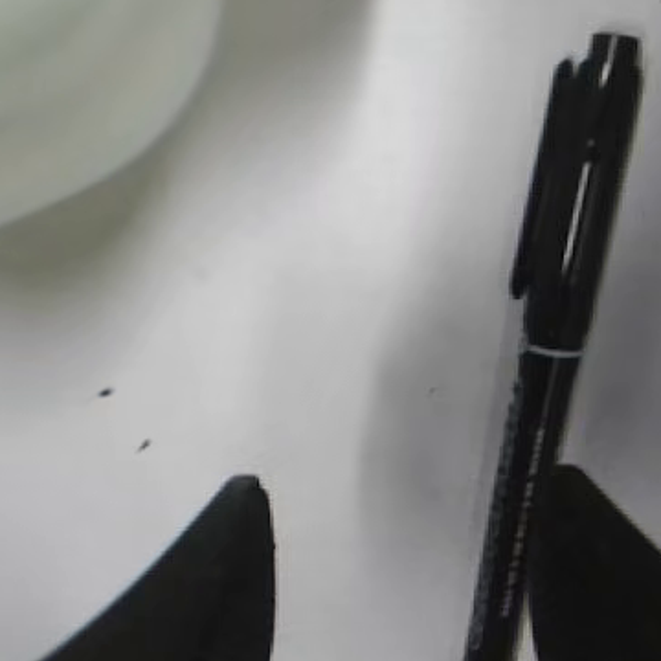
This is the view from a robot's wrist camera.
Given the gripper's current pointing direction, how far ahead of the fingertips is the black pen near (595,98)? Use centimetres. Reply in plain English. The forward distance from the fingertips along the gripper's pointing direction to the black pen near (595,98) is 4.9cm.
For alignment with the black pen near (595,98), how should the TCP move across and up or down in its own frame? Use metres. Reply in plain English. To center the black pen near (595,98) on the tool axis, the gripper moves 0.032m right and 0.050m up.
